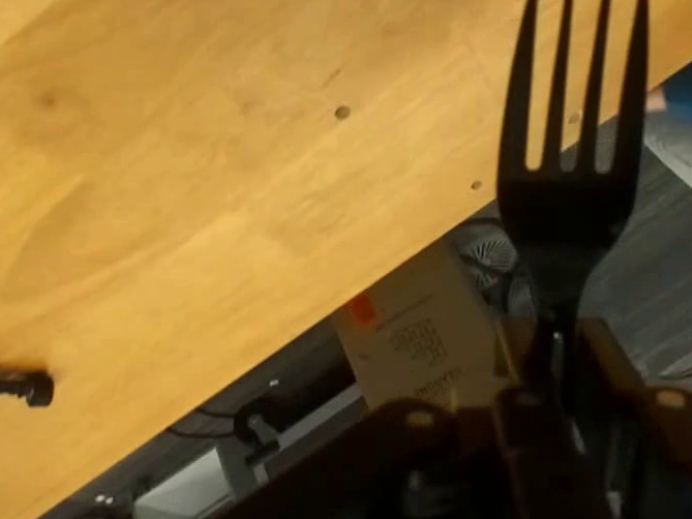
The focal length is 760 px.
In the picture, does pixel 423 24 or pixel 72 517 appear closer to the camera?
pixel 423 24

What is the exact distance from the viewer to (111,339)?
0.499 m

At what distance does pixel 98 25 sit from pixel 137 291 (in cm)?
17.9

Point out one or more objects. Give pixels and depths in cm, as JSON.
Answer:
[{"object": "fork", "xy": [571, 209], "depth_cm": 15.5}]

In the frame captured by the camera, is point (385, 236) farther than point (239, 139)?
Yes

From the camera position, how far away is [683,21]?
1.572 ft

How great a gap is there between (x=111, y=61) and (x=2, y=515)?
1.322 ft

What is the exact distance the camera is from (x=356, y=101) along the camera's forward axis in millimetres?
430

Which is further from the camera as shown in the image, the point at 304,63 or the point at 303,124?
the point at 303,124

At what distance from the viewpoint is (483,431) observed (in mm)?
123

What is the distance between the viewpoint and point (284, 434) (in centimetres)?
203.4

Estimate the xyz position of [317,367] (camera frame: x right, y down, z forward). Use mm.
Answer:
(-71, 275, 1933)

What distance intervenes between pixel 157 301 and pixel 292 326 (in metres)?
0.108

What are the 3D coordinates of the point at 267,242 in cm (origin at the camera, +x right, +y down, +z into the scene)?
(-4.9, -1.1, 48.7)

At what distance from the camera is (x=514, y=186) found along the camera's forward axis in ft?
0.509

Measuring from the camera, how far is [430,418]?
0.118 m

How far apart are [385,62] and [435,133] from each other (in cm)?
7.1

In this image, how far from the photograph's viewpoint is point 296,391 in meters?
1.974
